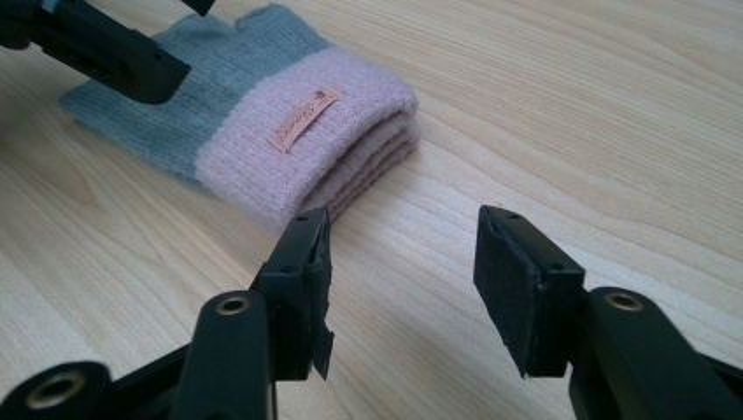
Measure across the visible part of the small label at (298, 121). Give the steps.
Actual size: about 3.1 cm
Opposite edges: (275, 145), (332, 88)
Apparent size = sqrt((332 - 275)^2 + (145 - 88)^2) = 81 px
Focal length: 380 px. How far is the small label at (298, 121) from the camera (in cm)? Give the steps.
Depth = focal length * actual size / apparent size = 380 * 3.1 / 81 = 14.5 cm
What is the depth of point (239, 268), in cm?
15.5
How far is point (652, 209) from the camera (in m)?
0.16
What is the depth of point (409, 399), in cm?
12.8
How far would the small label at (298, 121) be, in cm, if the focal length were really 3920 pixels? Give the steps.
Depth = focal length * actual size / apparent size = 3920 * 3.1 / 81 = 150.0 cm
